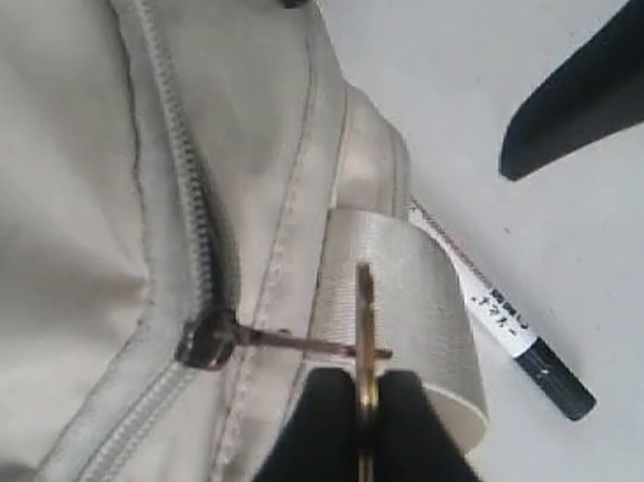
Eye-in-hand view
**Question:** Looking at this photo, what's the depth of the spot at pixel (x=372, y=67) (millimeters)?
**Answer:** 396 mm.

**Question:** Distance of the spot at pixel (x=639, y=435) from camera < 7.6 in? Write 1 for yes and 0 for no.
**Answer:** 0

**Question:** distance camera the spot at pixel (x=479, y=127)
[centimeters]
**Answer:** 40.2 cm.

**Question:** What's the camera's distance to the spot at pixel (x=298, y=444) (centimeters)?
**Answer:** 9.5 cm.

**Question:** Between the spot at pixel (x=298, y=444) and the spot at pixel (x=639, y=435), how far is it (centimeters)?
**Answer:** 29.6 cm.

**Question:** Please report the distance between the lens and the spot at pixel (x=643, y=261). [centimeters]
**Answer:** 39.8 cm.

